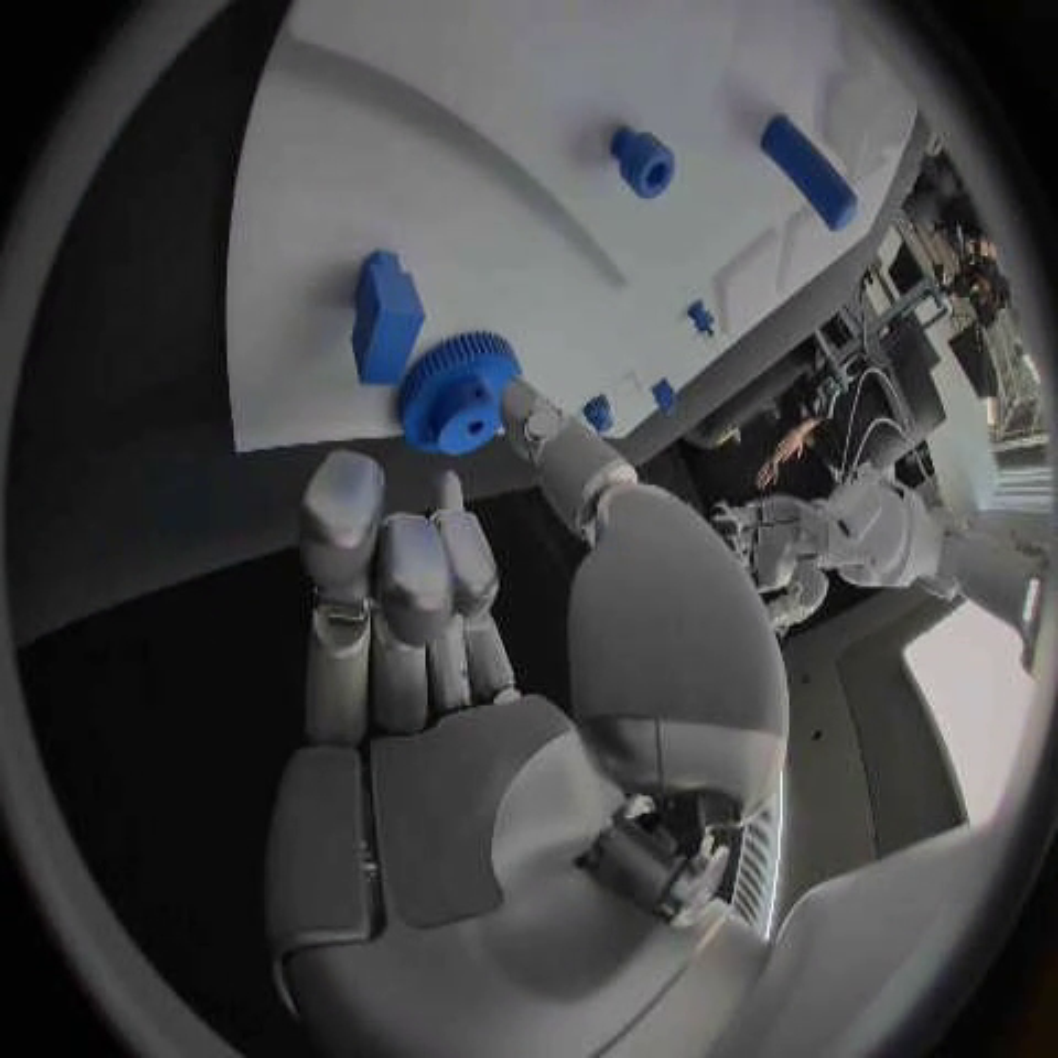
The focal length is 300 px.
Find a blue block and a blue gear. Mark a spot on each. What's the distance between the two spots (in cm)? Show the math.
Blue block: at (386, 303), depth ~ 5.9 cm
Blue gear: at (450, 402), depth ~ 11.7 cm
Difference in the image plane ~ 0.3 cm
Depth difference = 11.7 - 5.9 = 5.8 cm
Straight-line distance = sqrt(difference in the image plane**2 + depth difference**2) = sqrt(0.3**2 + 5.8**2) = 5.8 cm
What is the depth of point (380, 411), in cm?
12.3
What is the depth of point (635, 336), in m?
0.173
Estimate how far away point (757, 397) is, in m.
1.139
